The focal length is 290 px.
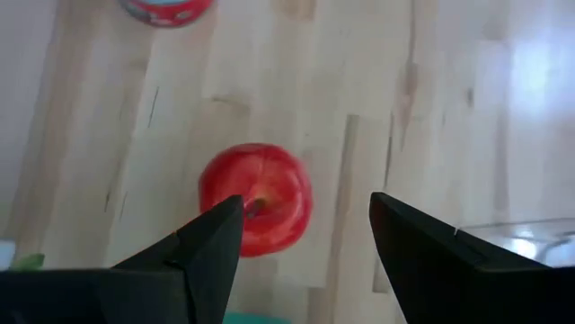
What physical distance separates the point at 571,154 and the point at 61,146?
1.611 feet

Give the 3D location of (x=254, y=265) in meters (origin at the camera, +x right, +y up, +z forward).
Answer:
(-0.026, -0.087, 0.244)

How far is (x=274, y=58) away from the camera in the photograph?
264 mm

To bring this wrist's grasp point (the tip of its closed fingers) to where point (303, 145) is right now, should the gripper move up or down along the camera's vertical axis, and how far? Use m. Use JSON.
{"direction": "up", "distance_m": 0.032}

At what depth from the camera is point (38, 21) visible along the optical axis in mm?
231

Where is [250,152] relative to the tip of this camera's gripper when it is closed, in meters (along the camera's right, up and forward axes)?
(-0.033, 0.023, 0.079)

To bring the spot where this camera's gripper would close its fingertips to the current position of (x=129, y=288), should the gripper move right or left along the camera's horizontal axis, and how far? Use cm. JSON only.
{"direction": "left", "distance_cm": 3.2}

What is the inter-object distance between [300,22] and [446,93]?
16.1 centimetres

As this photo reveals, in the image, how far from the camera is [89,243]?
0.223 meters

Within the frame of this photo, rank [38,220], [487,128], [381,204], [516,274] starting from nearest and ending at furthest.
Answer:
[516,274], [381,204], [38,220], [487,128]

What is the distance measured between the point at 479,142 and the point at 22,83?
40.8cm

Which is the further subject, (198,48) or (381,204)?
(198,48)

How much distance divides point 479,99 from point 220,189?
279 millimetres

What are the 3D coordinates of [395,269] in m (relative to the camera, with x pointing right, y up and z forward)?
(0.033, -0.033, 0.088)

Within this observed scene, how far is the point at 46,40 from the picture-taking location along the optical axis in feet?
0.758

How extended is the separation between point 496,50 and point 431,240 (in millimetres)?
332

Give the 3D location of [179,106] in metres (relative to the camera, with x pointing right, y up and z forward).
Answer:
(-0.089, 0.045, 0.245)

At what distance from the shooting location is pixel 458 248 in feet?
0.213

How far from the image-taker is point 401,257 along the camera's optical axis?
0.277ft

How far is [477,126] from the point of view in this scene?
0.295 metres

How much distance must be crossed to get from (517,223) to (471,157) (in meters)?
0.083

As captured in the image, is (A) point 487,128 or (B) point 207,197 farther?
(A) point 487,128

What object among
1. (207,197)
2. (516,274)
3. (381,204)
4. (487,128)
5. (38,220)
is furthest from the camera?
(487,128)

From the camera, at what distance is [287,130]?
0.260m

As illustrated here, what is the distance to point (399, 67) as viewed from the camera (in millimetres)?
285

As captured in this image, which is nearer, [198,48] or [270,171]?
[270,171]

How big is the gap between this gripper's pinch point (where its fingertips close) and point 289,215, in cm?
7.8
